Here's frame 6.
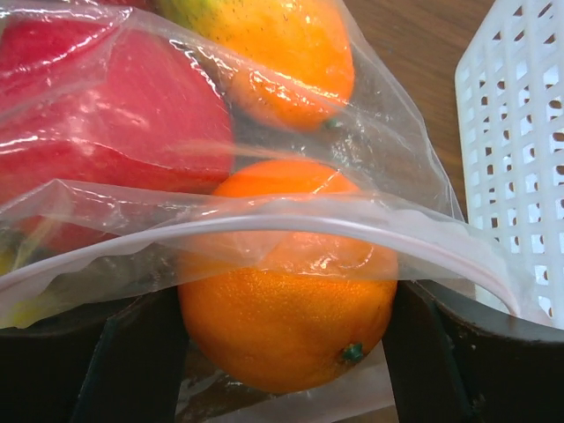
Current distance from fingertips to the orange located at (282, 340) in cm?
5.6

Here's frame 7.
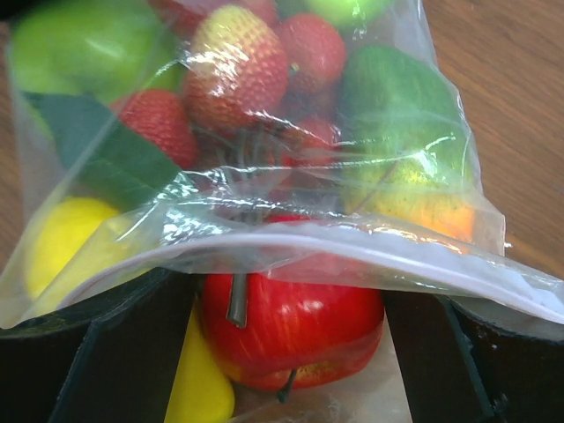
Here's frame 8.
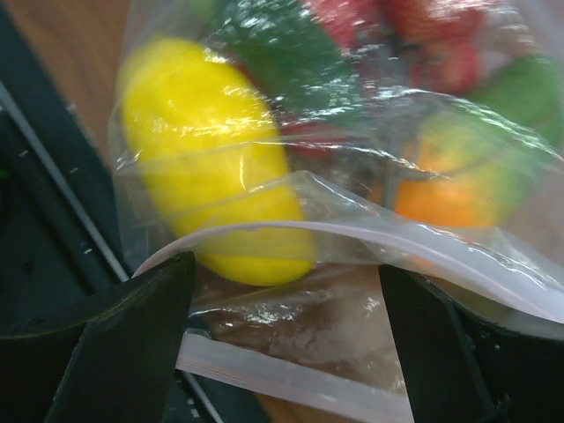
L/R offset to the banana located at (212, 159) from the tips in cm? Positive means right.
-2.9

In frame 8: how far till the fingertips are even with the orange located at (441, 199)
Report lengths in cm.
3.9

